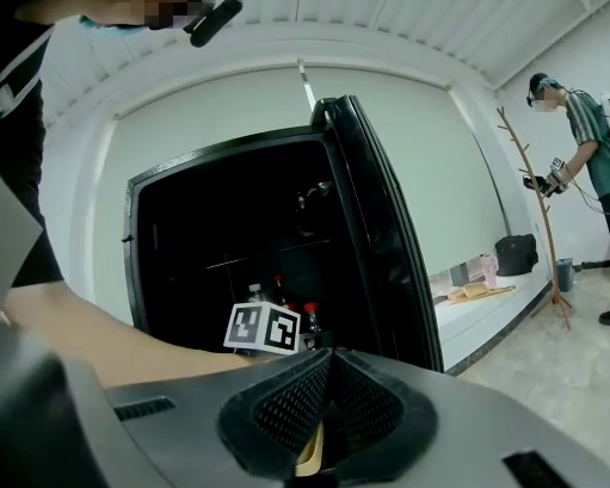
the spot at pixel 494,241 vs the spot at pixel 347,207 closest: spot at pixel 347,207
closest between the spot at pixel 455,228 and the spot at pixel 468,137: spot at pixel 455,228
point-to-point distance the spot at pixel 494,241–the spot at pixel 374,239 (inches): 70.7
